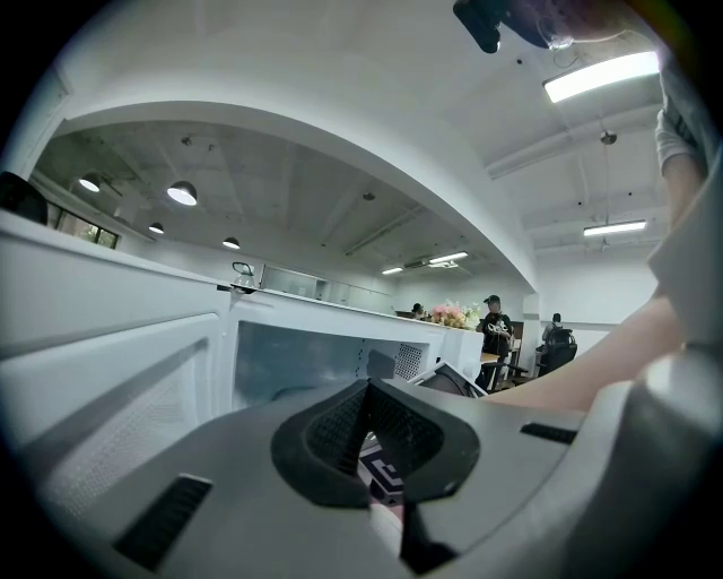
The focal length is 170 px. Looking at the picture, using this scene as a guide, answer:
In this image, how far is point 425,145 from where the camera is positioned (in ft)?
4.449

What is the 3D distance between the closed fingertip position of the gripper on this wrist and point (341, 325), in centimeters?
8.9

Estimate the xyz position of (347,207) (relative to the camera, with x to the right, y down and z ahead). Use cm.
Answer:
(-32.3, -167.5, 316.5)

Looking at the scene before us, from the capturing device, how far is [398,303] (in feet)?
17.131

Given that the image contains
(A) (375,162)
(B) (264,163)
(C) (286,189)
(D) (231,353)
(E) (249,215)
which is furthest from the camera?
(E) (249,215)

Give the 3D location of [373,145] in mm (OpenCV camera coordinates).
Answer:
(74, -1126, 1069)

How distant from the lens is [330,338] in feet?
1.470

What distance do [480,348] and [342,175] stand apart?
9.618 feet

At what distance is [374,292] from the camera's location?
5162 mm

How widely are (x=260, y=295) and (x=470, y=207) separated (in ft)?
7.219

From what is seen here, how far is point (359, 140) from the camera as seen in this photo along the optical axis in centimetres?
101.7

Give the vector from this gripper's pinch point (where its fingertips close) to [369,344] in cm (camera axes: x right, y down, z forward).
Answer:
(0.8, 8.2, 31.9)

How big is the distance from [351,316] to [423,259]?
4.910 m

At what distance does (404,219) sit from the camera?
3301 millimetres

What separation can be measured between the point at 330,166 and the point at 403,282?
12.745ft

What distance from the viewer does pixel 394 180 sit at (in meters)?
1.282

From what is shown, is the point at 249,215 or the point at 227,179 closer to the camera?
the point at 227,179

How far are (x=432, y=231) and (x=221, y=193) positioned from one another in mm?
4691

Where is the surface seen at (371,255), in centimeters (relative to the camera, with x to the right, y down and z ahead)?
(22.4, -111.6, 506.8)

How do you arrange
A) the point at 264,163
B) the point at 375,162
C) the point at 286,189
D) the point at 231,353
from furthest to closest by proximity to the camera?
the point at 286,189, the point at 264,163, the point at 375,162, the point at 231,353

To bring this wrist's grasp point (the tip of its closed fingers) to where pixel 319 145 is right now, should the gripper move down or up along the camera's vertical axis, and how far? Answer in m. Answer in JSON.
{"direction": "up", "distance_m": 1.145}

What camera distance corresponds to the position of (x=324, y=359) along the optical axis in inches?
17.36

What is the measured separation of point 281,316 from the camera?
159 mm

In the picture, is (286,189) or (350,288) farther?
(350,288)

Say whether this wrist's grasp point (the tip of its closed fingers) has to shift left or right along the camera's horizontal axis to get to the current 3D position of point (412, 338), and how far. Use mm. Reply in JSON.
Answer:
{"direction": "right", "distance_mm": 67}

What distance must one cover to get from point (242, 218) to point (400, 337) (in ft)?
16.968

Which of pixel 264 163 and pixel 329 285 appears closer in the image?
pixel 264 163
